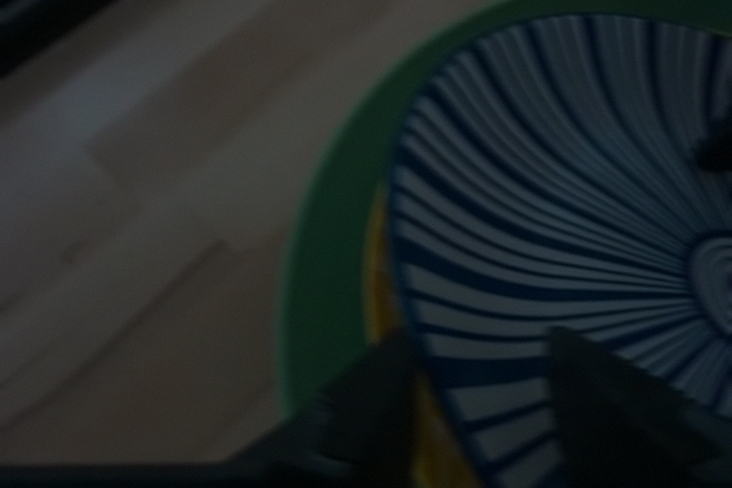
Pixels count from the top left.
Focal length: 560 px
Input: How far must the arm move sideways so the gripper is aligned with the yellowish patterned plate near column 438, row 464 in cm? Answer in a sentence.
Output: Compared with the fingertips, the yellowish patterned plate near column 438, row 464 sits off to the side by 0.9 centimeters left.
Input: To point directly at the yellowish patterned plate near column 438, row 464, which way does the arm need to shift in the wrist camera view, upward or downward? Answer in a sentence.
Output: In the wrist camera frame, the gripper points at the yellowish patterned plate near column 438, row 464 by going down.
